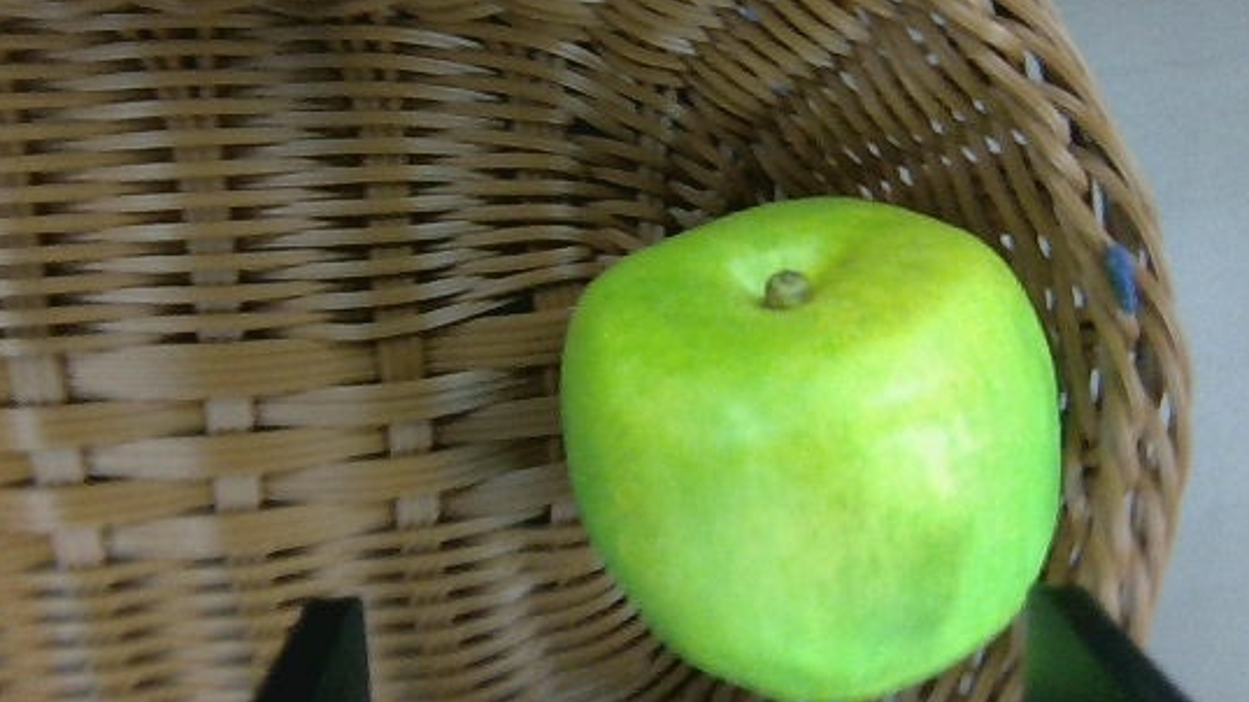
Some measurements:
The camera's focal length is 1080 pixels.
Q: Can the hand, opened 3 cm, get around the apple at (x=817, y=445)? True or false?
A: False.
Q: Report the depth value at the apple at (x=817, y=445). Report lengths in cm. Tell me briefly.
A: Roughly 15.1 cm.
